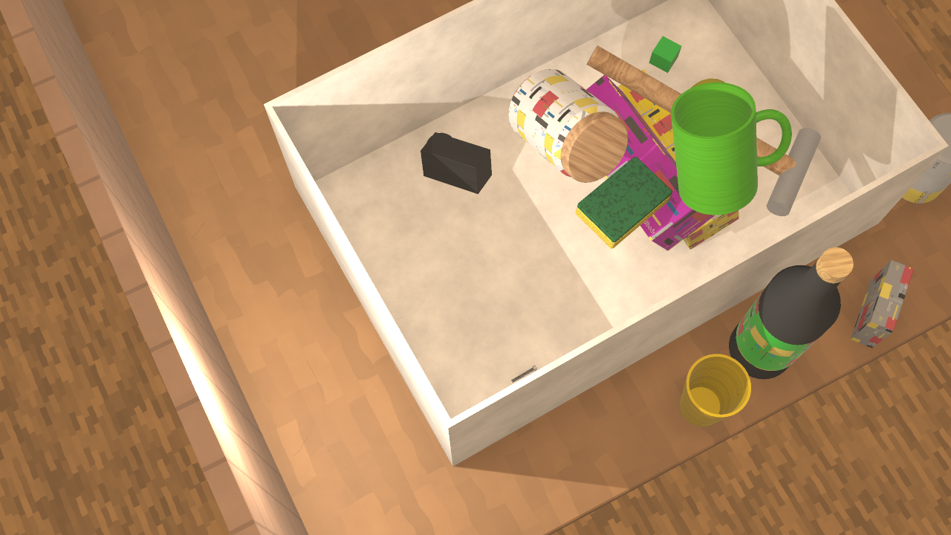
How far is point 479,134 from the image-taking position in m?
1.427

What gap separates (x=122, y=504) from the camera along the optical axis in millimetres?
2187

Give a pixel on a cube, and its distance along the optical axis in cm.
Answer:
(665, 54), 143.3 cm

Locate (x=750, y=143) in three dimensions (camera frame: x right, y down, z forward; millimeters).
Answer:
(276, -124, 1137)

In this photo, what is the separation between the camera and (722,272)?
1136 millimetres

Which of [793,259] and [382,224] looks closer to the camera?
[793,259]

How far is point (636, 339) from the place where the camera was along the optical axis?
3.955ft

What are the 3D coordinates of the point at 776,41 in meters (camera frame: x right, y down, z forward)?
(0.368, -0.277, 1.384)

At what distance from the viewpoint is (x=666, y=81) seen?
145.1cm

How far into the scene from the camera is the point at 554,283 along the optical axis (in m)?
1.361

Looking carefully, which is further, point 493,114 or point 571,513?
point 493,114

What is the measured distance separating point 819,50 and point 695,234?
25.5cm

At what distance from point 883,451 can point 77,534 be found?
5.159ft

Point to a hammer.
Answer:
(665,99)

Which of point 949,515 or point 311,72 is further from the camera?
point 949,515

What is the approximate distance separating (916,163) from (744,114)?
0.613ft

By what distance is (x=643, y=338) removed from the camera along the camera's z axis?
4.000 feet

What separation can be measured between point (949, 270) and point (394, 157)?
2.266ft

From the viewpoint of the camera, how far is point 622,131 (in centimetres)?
120.4
